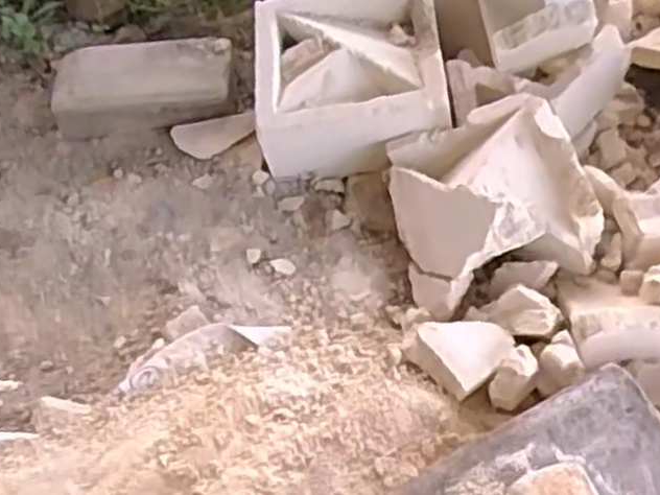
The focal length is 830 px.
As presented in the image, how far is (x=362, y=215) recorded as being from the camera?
2.866ft

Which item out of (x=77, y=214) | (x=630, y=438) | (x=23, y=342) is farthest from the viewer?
(x=77, y=214)

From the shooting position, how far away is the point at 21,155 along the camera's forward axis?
3.148 ft

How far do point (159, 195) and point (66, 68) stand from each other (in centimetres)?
22.0

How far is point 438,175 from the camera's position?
833mm

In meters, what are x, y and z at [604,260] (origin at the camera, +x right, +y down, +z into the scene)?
(0.264, 0.013, 0.811)

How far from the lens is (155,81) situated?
3.077 ft

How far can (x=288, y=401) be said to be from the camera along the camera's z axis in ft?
2.278

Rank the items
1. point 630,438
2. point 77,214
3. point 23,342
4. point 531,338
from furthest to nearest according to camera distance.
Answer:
1. point 77,214
2. point 23,342
3. point 531,338
4. point 630,438

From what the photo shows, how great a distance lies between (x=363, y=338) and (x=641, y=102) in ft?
1.469

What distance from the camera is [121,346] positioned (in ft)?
2.625

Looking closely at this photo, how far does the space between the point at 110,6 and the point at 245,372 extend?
0.579 metres

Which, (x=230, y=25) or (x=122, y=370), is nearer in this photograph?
(x=122, y=370)

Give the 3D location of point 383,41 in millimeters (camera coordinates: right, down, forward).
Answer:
(58, -222, 895)

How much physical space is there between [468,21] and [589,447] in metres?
0.505

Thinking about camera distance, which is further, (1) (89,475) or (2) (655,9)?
(2) (655,9)

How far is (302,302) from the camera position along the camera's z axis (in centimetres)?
80.2

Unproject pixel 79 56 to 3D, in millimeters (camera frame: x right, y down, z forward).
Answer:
(-302, -230, 987)

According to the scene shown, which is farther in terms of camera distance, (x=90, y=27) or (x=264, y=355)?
(x=90, y=27)

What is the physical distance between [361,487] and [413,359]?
127 mm

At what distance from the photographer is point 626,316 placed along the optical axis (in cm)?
70.6

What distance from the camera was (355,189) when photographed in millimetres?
895

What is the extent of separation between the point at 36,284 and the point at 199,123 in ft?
0.840
